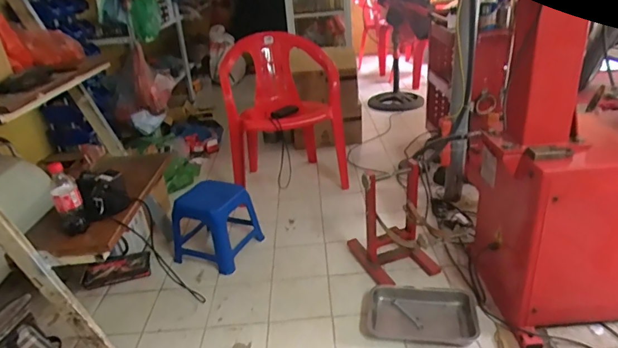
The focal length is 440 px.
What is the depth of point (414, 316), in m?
1.309
